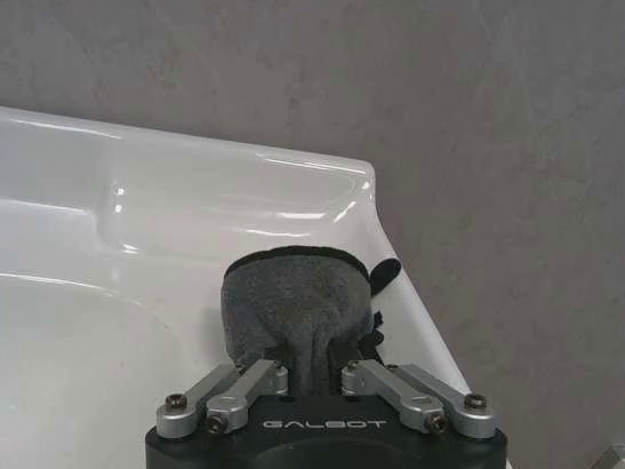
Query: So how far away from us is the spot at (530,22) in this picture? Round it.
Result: Roughly 38 centimetres from the viewpoint.
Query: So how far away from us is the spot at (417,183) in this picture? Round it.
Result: Roughly 44 centimetres from the viewpoint.
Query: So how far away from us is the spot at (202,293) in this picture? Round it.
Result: Roughly 30 centimetres from the viewpoint.
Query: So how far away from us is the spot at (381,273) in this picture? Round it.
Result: Roughly 30 centimetres from the viewpoint.
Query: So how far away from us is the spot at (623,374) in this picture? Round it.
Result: Roughly 64 centimetres from the viewpoint.
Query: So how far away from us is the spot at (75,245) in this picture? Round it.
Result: Roughly 32 centimetres from the viewpoint.
